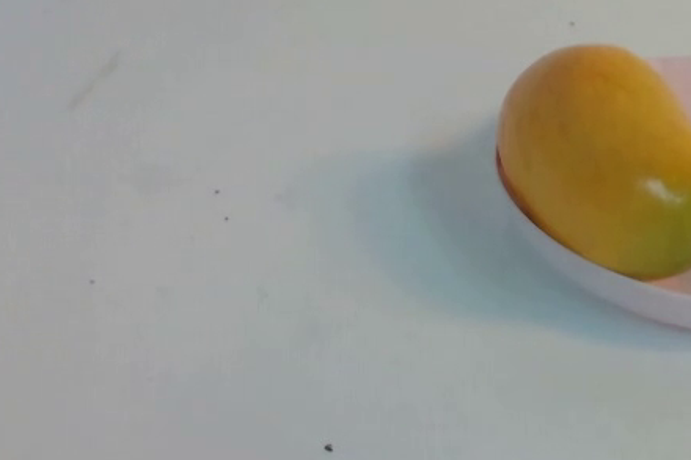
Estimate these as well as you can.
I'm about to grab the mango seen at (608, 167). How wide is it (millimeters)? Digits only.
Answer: 59
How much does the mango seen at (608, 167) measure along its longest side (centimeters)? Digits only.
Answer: 9.2
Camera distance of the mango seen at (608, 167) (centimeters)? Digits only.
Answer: 29.9
